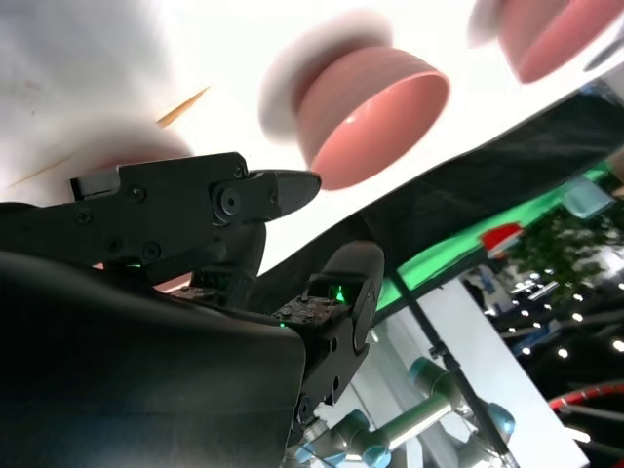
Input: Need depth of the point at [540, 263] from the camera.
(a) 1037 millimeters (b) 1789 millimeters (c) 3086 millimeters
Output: (c) 3086 millimeters
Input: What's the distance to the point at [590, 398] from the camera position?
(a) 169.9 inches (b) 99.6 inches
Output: (a) 169.9 inches
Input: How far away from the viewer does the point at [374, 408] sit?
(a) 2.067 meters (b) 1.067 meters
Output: (a) 2.067 meters
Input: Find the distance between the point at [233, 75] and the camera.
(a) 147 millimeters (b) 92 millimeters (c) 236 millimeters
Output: (c) 236 millimeters
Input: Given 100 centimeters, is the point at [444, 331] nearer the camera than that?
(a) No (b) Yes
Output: (a) No
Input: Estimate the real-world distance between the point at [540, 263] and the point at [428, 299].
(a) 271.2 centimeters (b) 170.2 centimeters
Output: (b) 170.2 centimeters
